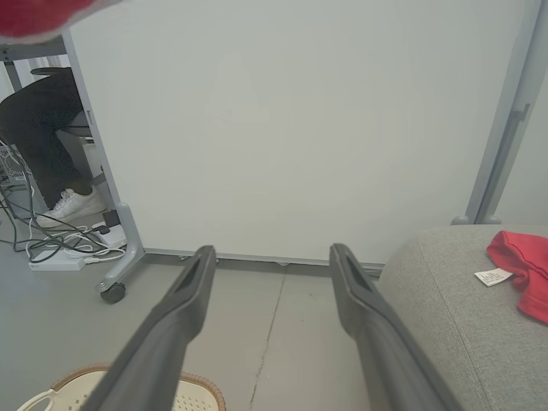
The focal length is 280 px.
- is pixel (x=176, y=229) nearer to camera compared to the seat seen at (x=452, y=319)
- nope
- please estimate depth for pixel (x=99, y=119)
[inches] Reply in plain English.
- It's 29.4 inches away.
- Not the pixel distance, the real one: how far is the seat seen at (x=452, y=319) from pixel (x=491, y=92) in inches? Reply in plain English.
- Roughly 21.1 inches in a straight line.
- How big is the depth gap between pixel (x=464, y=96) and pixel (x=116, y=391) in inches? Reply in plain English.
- Approximately 21.8 inches.
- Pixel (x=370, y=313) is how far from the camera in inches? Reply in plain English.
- Around 2.9 inches.
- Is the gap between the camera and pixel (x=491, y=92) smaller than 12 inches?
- nope
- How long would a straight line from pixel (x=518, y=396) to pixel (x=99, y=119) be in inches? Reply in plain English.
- About 36.7 inches.
